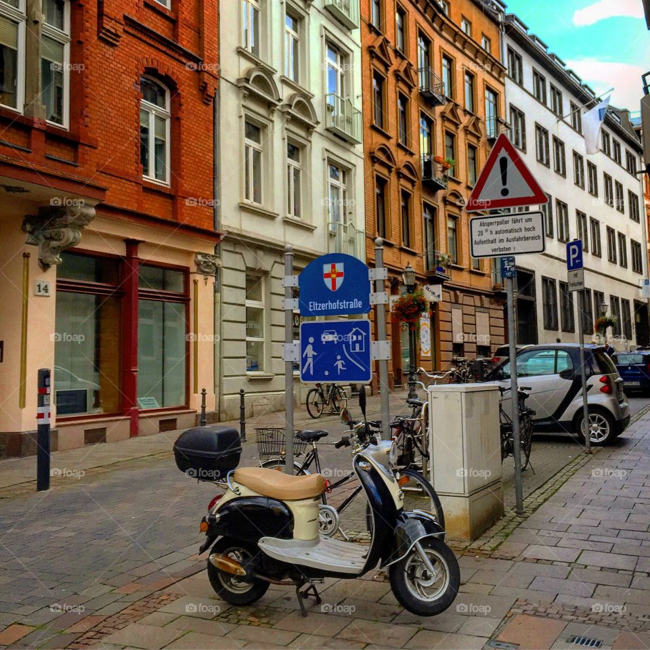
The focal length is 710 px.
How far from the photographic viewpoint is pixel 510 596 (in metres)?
4.58

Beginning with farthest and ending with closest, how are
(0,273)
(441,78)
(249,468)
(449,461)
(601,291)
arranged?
1. (601,291)
2. (441,78)
3. (0,273)
4. (449,461)
5. (249,468)

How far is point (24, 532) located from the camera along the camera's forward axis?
6.77m

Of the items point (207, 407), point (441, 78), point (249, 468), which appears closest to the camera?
point (249, 468)

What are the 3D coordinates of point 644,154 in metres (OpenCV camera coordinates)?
(3.53, -1.89, 7.90)

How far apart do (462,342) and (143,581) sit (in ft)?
88.8

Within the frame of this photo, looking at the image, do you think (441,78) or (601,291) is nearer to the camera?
(441,78)

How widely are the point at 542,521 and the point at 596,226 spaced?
153 feet

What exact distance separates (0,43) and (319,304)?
29.2 ft

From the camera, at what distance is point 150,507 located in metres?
7.72

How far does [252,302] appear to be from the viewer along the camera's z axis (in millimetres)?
18109

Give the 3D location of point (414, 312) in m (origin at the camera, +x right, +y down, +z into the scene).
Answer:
(2.56, -0.36, 20.58)

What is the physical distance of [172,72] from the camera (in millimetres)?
15555

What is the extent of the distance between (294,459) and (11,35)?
30.8ft

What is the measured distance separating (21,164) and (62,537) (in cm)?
629

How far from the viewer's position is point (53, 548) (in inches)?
245

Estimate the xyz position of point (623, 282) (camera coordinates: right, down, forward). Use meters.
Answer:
(22.57, -3.25, 53.97)

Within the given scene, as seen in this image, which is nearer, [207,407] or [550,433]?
[550,433]

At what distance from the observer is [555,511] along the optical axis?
6922 millimetres

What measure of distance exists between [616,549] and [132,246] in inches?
436

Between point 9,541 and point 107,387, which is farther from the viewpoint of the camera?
point 107,387

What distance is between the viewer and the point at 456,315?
31016 mm

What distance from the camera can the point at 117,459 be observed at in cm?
1116
